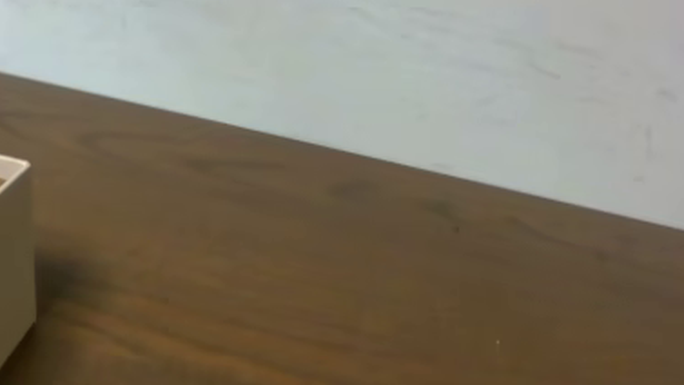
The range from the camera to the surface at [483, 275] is 473 millimeters.
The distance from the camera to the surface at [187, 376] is 310 millimeters.
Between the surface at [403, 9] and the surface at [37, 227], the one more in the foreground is the surface at [37, 227].
